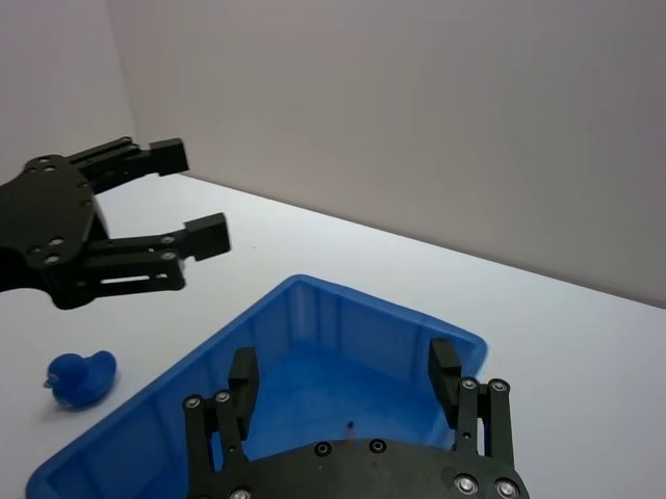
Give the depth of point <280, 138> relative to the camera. 24.5 inches.
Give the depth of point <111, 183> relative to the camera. 8.7 inches.
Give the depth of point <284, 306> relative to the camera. 14.0 inches.
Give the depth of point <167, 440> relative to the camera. 10.8 inches.
